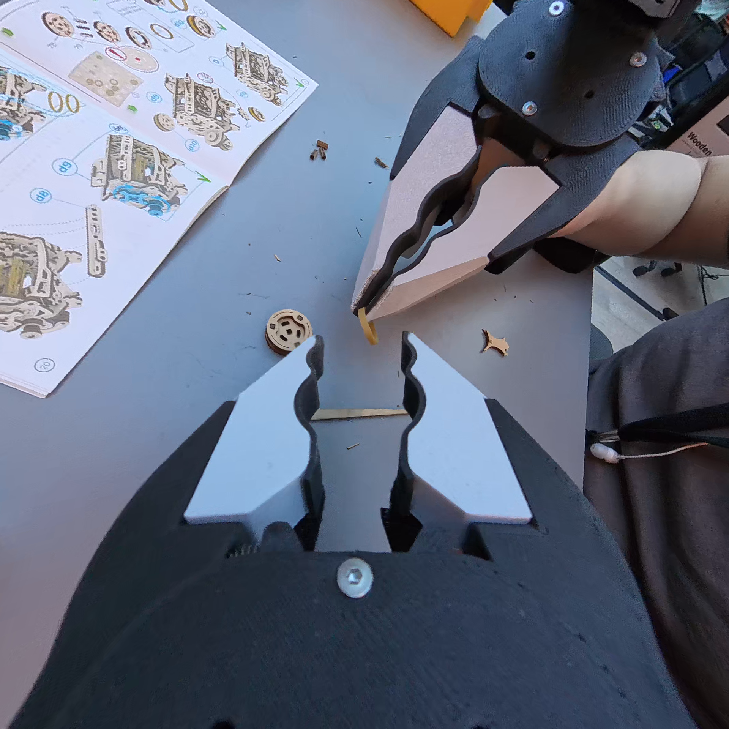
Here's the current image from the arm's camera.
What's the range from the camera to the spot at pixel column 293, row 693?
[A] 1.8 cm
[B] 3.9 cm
[B] 3.9 cm
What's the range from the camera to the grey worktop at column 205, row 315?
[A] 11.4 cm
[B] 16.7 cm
[B] 16.7 cm
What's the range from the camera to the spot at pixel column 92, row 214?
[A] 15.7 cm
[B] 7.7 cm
[A] 15.7 cm
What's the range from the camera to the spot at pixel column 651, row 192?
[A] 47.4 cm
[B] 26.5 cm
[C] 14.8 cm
[B] 26.5 cm
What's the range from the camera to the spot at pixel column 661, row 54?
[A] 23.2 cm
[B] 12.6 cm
[B] 12.6 cm
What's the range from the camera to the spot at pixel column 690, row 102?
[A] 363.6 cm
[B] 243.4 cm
[B] 243.4 cm
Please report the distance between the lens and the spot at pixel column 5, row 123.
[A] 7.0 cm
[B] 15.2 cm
[B] 15.2 cm
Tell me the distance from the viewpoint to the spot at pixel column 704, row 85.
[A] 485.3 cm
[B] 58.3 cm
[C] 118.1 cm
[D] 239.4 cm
[D] 239.4 cm
